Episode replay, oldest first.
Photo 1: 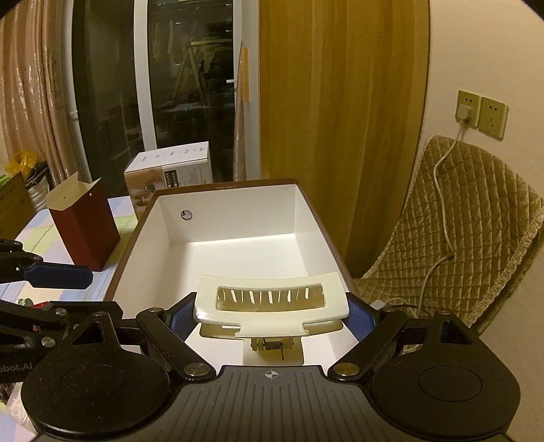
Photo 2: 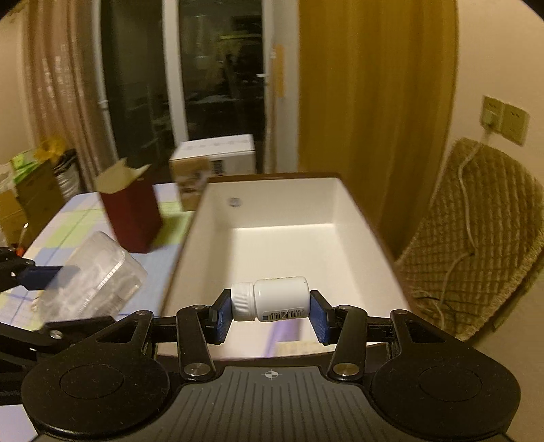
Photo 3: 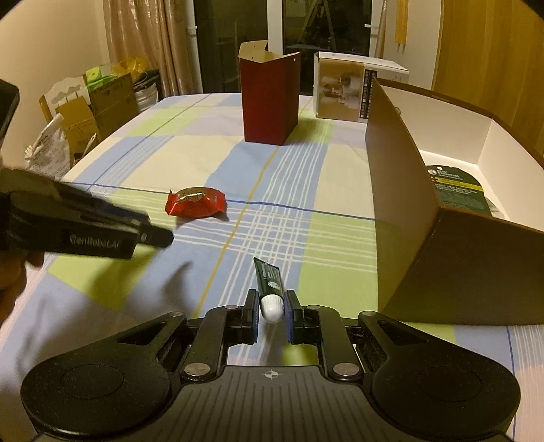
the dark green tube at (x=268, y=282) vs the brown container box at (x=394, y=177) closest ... dark green tube
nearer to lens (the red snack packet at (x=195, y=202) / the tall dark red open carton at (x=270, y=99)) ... red snack packet
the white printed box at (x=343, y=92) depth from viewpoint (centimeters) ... 42.6
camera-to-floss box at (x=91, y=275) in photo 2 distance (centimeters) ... 13.8
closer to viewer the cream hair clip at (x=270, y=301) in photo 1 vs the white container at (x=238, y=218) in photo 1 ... cream hair clip
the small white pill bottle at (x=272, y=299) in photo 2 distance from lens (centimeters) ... 13.2
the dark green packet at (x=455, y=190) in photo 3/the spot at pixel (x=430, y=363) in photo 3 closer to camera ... spot at pixel (x=430, y=363) in photo 3
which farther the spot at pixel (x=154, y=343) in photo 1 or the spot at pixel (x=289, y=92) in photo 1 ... spot at pixel (x=289, y=92) in photo 1
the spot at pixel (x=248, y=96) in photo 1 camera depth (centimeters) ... 85.0
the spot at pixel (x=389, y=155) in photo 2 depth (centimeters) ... 68.9
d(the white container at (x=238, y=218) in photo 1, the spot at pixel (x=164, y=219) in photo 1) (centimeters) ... 13.4
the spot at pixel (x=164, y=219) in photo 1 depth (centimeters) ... 42.8
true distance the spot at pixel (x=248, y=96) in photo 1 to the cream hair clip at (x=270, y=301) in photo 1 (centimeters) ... 91.2
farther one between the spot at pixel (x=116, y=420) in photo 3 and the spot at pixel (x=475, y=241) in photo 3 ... spot at pixel (x=475, y=241) in photo 3
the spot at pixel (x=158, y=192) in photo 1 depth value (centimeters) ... 40.1
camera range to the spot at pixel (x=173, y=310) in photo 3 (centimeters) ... 19.9
